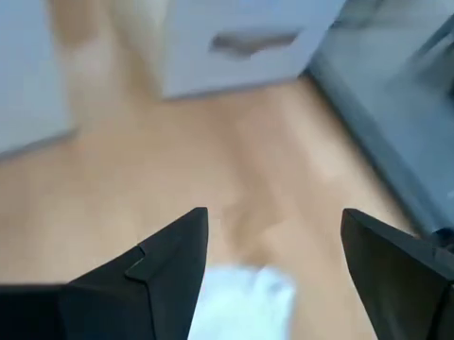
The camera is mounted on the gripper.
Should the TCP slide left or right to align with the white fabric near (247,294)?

left

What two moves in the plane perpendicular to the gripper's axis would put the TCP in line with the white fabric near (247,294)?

1.4 cm left and 20.9 cm down

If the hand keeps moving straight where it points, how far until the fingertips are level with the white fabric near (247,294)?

18.9 cm

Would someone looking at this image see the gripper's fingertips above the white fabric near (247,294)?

yes

